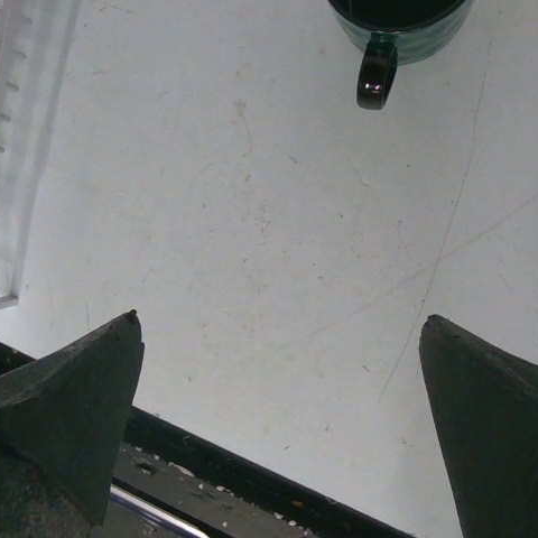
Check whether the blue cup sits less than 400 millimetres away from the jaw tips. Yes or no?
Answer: Yes
